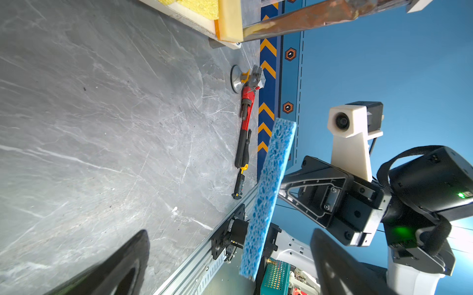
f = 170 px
- Up or down in image to aim the jaws at the yellow sponge located at 229,25: Up
- end effector to the yellow sponge located at 229,25 axial: 27.8 cm
